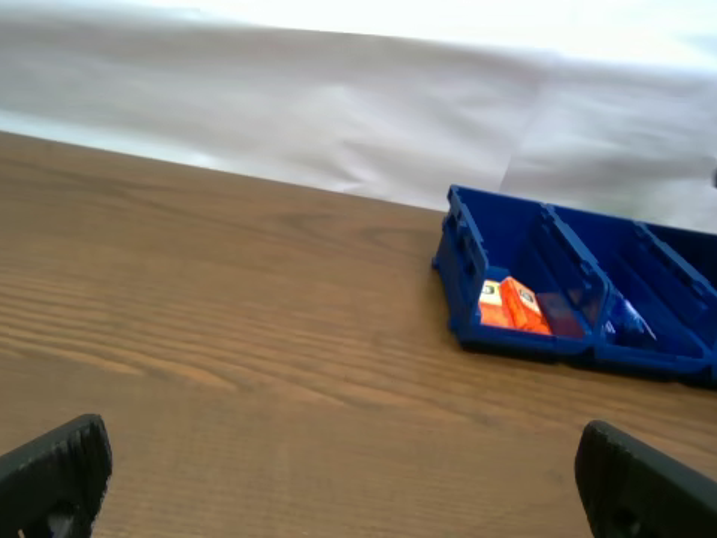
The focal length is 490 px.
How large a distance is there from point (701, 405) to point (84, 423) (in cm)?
47.0

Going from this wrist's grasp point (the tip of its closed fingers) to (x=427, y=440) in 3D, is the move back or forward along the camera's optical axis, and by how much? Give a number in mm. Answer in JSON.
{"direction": "forward", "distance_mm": 222}

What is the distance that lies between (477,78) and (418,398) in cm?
36.9

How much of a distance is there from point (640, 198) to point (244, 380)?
21.69 inches

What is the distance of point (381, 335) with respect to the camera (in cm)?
40.0

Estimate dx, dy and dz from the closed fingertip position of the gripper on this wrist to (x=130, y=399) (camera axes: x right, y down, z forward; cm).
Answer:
(-13.7, 4.5, 19.7)

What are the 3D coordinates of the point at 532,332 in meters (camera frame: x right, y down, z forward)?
(0.135, 0.050, 0.385)

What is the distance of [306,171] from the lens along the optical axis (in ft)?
1.99

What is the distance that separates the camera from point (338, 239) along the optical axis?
0.52 meters

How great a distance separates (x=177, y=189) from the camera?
0.54 metres

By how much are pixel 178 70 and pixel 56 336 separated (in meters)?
0.35

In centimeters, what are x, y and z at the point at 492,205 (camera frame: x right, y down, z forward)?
(13.3, -6.3, 49.0)

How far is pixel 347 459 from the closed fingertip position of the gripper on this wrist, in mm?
211

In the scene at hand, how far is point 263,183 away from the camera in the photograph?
0.60 m

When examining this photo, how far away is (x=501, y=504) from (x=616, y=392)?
0.566 ft

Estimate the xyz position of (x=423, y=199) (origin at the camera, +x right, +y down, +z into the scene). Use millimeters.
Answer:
(82, -89, 626)

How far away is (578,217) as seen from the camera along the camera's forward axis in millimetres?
504

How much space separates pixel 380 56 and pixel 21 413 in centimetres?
46.3

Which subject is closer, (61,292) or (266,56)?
(61,292)

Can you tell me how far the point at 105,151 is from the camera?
23.10 inches

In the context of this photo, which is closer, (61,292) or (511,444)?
(511,444)

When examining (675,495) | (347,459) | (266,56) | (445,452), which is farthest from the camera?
(266,56)

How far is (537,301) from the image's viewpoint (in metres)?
0.45

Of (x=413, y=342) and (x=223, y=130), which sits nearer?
(x=413, y=342)

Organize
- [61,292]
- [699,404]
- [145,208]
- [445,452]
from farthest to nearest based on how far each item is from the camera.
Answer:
[145,208]
[699,404]
[61,292]
[445,452]

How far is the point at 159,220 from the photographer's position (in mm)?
478

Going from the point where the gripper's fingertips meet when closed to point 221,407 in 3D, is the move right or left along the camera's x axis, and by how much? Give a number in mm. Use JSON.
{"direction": "left", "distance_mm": 82}
